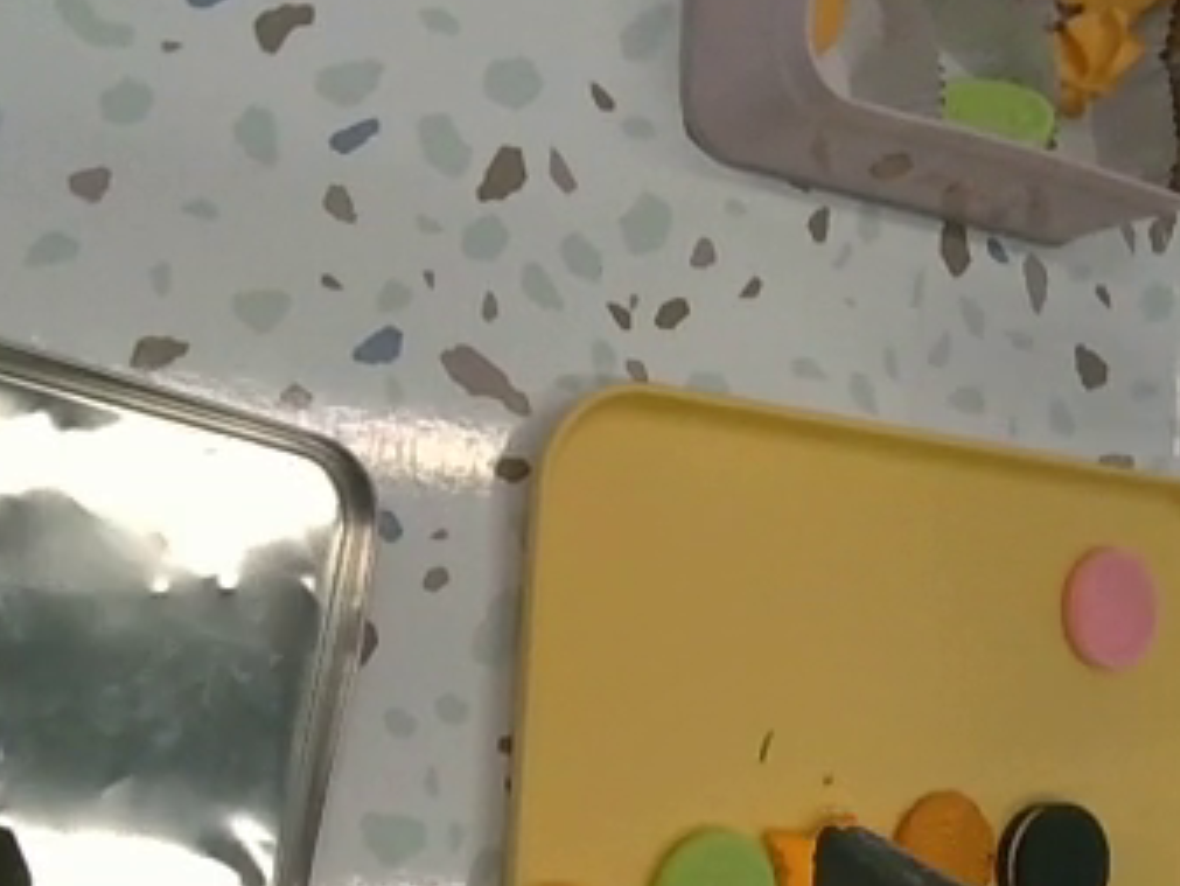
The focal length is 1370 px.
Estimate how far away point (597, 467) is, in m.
0.406
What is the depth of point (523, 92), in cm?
39.6
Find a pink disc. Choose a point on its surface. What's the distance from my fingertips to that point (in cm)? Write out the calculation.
Where the fingertips would meet: pixel (412, 853), depth ≈ 14.8 cm
Pink disc: pixel (1108, 590), depth ≈ 49.8 cm
Ahead = object depth - fingertip depth = 49.8 - 14.8 = 35.0 cm
Right of the fingertips ≈ 23.5 cm
Down from the fingertips ≈ -3.8 cm
Straight-line distance = sqrt(ahead^2 + right^2 + down^2) = sqrt(35.0^2 + 23.5^2 + (-3.8)^2) = 42.3 cm
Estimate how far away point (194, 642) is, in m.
0.353
